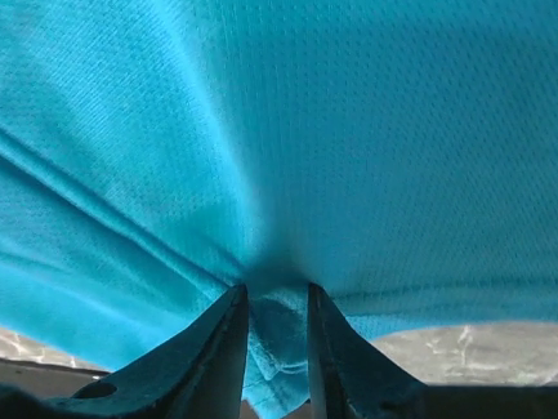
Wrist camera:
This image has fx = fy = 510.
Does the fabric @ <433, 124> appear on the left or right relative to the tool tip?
Right.
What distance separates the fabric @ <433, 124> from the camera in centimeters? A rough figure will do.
About 10 centimeters.
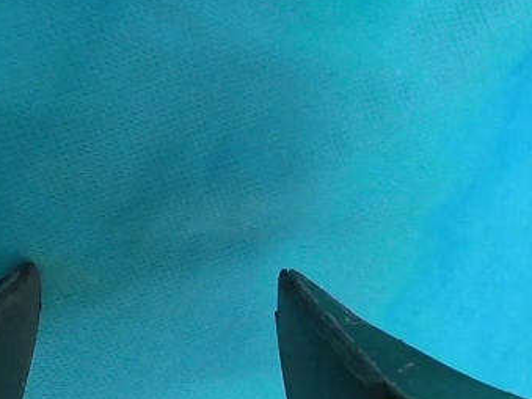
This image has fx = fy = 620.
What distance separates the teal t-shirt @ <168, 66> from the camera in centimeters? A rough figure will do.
About 14 centimeters.
